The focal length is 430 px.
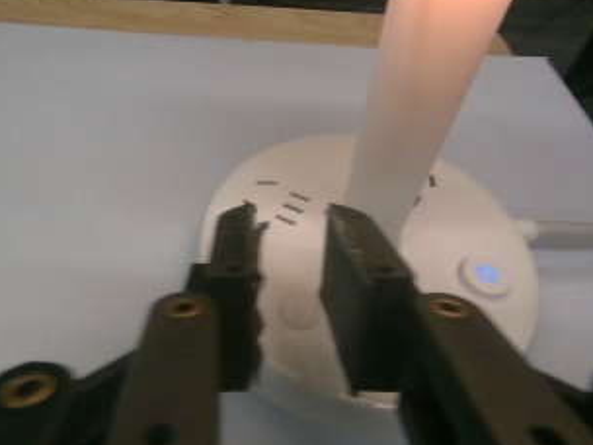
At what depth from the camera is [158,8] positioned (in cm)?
34.5

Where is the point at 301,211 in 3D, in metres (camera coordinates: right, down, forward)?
(0.001, -0.004, 0.154)

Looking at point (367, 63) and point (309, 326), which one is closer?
point (309, 326)

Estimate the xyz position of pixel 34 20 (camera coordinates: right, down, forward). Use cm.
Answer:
(-21.2, -16.4, 31.8)

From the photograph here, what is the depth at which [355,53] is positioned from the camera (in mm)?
291

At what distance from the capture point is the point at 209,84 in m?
0.255

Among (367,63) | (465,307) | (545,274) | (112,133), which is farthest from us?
(367,63)

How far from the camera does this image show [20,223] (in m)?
0.176

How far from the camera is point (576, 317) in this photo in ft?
0.586

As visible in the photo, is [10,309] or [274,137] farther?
[274,137]

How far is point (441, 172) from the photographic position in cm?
17.8

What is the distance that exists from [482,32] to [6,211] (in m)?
0.194

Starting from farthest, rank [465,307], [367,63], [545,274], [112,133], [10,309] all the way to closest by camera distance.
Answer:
[367,63], [112,133], [545,274], [10,309], [465,307]

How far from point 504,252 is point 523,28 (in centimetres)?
201.9

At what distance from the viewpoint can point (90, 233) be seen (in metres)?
0.178

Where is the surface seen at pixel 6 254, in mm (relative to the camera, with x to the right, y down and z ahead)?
(-122, 14, 166)

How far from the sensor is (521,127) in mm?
253

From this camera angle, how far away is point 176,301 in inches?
2.77

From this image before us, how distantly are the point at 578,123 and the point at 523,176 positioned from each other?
2.53 inches

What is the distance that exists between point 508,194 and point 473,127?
0.164ft

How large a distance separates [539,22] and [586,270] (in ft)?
6.743

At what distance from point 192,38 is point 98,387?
0.277 meters
